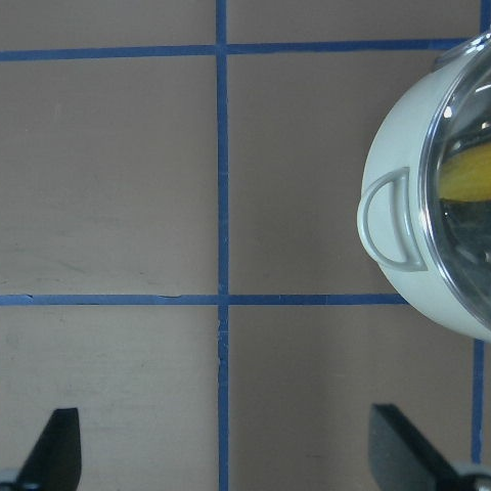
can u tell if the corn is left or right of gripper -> Right
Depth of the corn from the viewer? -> 355 millimeters
